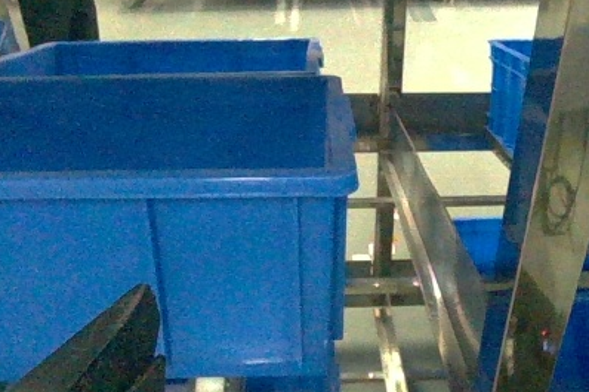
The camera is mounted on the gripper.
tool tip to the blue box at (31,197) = 355 millimetres
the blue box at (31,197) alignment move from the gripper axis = 215 millimetres to the left / 145 millimetres down
